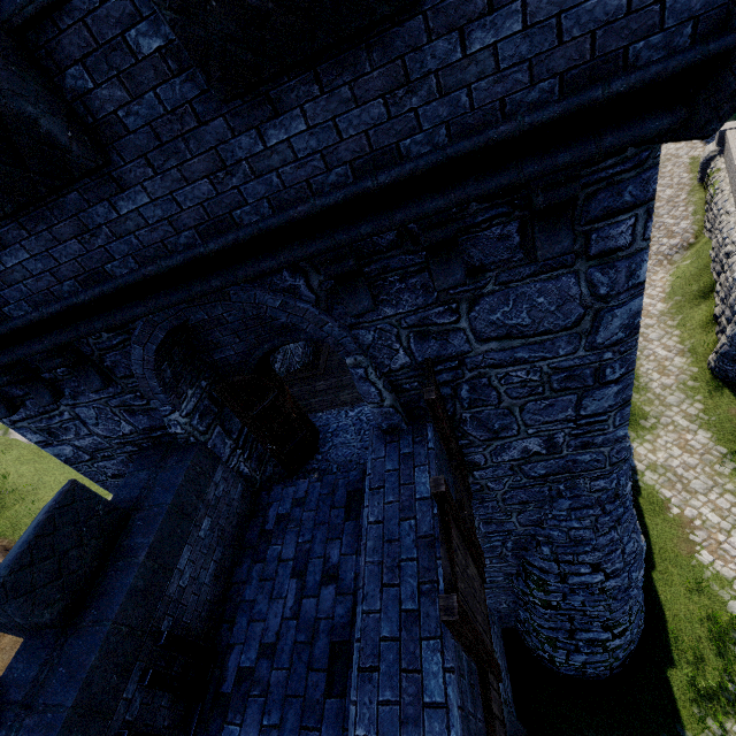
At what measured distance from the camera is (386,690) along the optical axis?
10.8ft

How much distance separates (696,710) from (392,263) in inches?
557

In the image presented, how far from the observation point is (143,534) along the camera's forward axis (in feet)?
15.9

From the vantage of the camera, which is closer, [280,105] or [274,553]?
[280,105]

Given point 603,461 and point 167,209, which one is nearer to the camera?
point 167,209

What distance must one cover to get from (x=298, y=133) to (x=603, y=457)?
6103 mm

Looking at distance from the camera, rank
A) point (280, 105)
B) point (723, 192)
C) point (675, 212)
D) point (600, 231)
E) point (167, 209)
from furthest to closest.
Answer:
point (675, 212) → point (723, 192) → point (600, 231) → point (167, 209) → point (280, 105)

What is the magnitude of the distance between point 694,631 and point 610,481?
889 cm

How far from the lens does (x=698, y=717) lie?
9453 mm

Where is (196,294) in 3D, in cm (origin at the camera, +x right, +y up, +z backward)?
(-176, 75, -377)

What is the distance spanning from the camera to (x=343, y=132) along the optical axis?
8.82 feet

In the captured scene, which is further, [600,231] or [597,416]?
[597,416]

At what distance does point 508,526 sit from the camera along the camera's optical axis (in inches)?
295

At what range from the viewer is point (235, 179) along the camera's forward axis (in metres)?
2.95

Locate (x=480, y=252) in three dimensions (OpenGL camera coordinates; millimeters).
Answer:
(1132, 1167, -3715)

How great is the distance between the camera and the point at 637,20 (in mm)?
2211

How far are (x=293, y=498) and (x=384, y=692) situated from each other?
3.63 meters

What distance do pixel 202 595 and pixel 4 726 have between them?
207 cm

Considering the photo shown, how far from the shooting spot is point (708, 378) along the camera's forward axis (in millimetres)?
15328

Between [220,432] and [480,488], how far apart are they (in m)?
4.68

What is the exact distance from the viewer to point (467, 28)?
228cm

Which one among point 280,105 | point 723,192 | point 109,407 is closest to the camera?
point 280,105

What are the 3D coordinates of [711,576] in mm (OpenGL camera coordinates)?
(10516, -6394, -11273)
